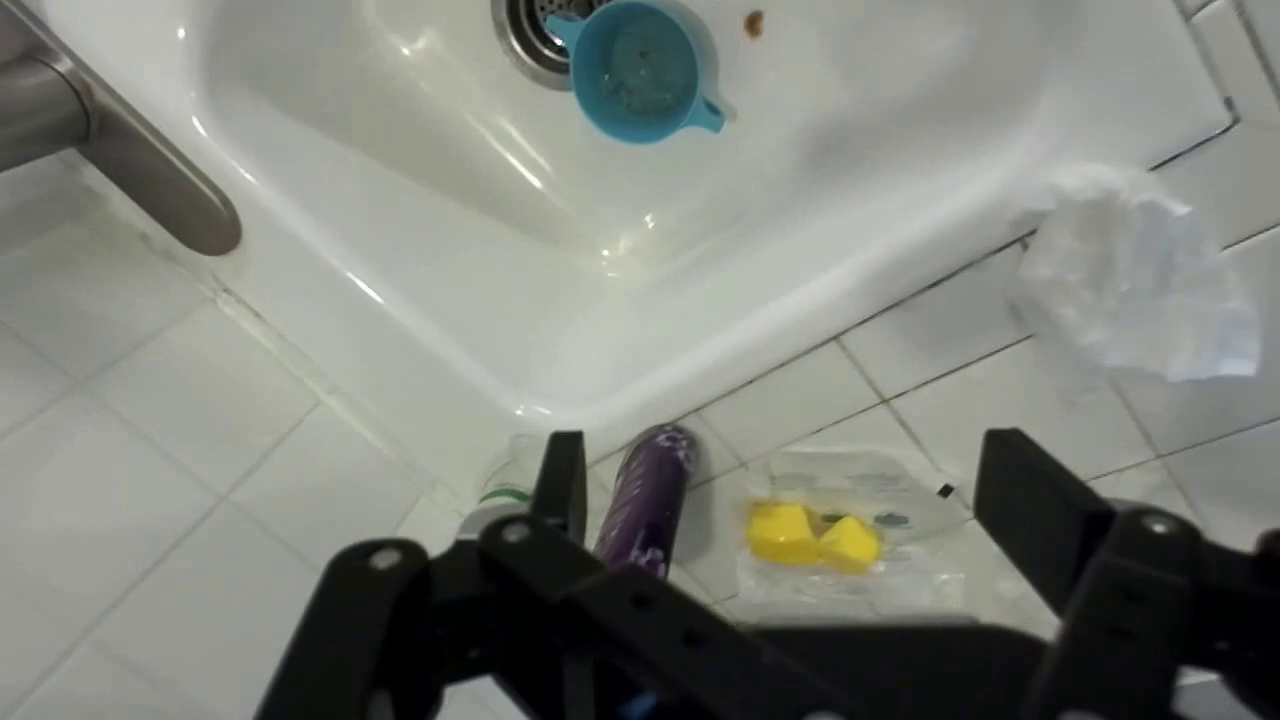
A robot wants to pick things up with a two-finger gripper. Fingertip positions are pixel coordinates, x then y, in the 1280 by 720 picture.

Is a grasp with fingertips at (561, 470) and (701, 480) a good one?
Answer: No

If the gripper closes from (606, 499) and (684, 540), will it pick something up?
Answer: Yes

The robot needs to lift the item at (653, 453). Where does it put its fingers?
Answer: [[587, 512], [695, 519]]

